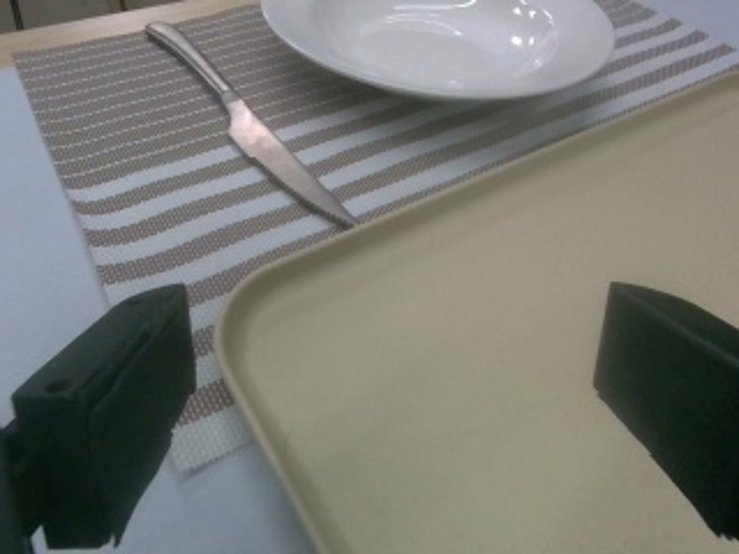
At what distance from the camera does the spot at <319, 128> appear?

27.5 cm

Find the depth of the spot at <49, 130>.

25.4 cm

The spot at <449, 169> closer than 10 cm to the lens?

no

